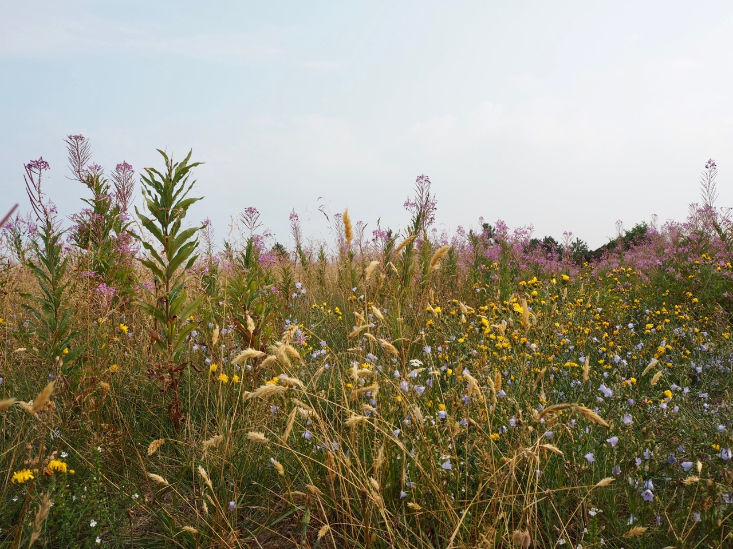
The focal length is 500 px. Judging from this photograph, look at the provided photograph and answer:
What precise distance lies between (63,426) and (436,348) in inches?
121

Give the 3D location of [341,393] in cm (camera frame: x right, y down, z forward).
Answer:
(-20, 95, 399)

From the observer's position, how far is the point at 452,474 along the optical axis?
8.09ft

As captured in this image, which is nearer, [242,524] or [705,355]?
[242,524]

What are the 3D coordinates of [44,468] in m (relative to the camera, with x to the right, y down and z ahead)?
(-1.71, 1.03, 2.64)

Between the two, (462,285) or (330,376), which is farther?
(462,285)

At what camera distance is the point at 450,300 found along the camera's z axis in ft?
24.2

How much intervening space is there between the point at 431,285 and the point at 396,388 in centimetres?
461

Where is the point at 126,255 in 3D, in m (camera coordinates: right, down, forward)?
(-2.57, -0.21, 5.34)

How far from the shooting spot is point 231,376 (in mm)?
3893

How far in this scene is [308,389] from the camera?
12.3 ft

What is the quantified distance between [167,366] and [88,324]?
85 cm

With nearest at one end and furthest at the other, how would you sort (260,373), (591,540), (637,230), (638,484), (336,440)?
(591,540) → (638,484) → (336,440) → (260,373) → (637,230)

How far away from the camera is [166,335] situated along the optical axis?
3549 mm

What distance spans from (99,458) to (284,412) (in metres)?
1.06

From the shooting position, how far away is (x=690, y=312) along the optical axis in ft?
21.2

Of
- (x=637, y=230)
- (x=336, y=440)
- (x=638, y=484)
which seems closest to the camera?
(x=638, y=484)

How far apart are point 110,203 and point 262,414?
3436 mm

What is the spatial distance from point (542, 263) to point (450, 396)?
8106mm

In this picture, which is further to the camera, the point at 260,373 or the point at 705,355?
the point at 705,355

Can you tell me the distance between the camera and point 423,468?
2.35 m

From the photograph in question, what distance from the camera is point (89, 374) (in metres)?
3.67

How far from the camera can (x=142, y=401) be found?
3934mm
